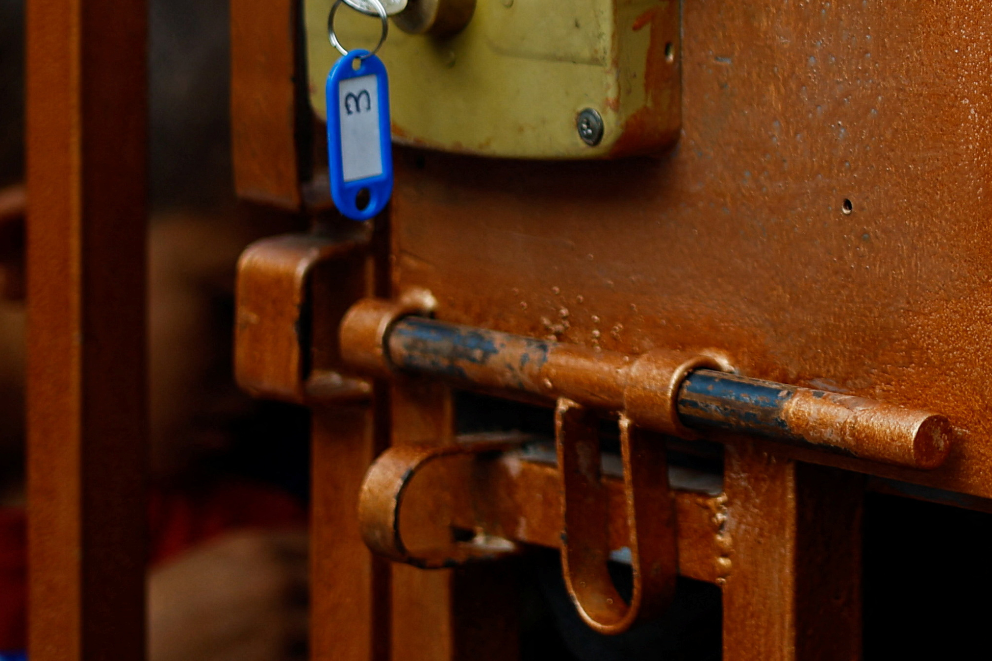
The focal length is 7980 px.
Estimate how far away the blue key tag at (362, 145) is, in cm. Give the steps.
Edges: (355, 49), (362, 220)
Real span ≈ 5.1 cm
Span in pixels = sqrt((362 - 355)^2 + (220 - 49)^2) = 171 px
Distance from the camera = focal length * real span / span in pixels = 7980 * 5.1 / 171 = 238.0 cm
